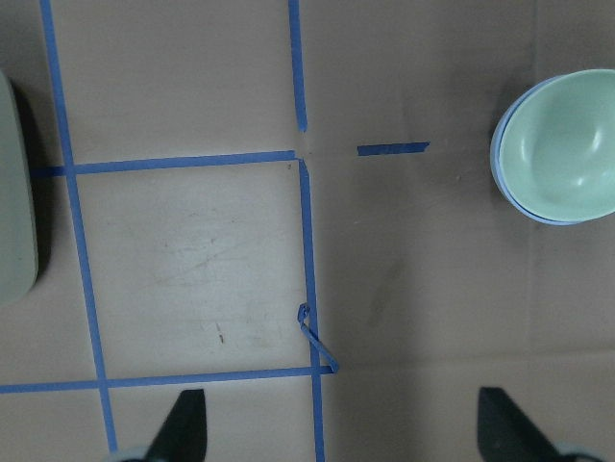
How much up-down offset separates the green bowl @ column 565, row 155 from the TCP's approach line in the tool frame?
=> 104 mm up.
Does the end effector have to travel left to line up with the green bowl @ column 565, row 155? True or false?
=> False.
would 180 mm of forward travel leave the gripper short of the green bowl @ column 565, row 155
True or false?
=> True.
